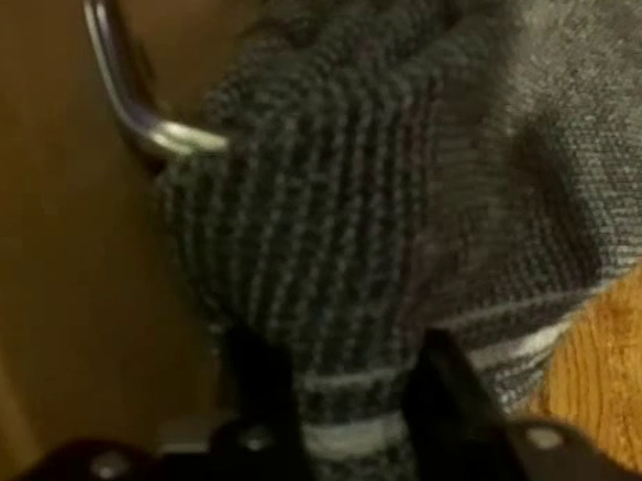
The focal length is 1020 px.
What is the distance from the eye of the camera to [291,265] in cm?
15.7

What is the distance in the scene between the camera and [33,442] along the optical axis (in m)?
0.14

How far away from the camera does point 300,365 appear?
0.16 m

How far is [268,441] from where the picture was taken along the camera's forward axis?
0.415 feet

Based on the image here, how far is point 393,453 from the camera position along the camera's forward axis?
0.17 metres

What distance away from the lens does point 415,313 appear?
162 millimetres

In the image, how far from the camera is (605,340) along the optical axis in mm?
1107

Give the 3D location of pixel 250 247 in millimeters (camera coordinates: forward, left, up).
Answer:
(157, 11, -1)

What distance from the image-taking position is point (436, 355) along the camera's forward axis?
159 millimetres

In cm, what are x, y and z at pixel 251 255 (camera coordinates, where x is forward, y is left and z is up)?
(15.7, 1.1, -0.2)

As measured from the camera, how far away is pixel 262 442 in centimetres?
12.5
